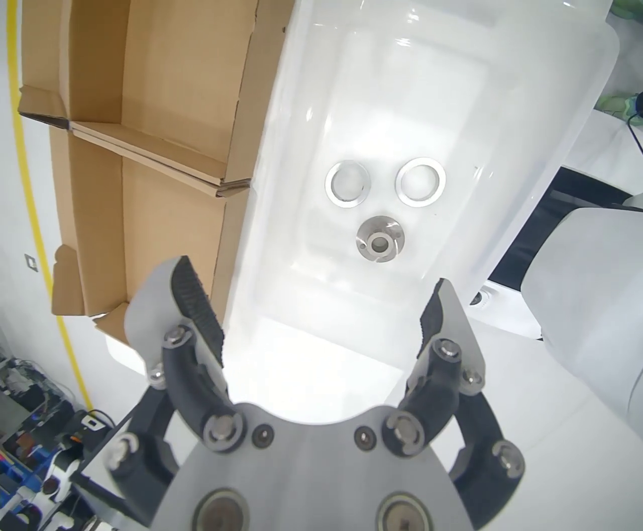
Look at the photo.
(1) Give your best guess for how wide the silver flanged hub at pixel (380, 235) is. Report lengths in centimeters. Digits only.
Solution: 5.5
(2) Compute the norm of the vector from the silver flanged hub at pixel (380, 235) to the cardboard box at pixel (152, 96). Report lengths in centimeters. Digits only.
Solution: 32.7
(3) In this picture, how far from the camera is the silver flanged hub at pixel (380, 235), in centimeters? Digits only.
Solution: 26.5
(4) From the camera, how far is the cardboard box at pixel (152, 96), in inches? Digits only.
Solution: 11.1
